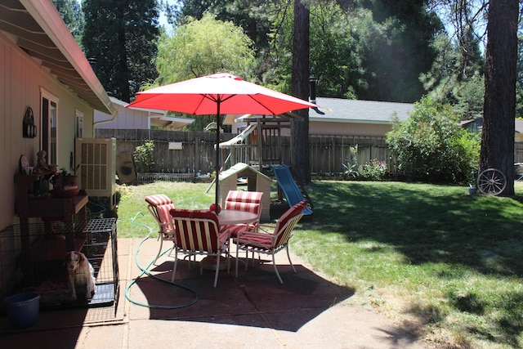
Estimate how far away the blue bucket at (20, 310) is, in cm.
356.1
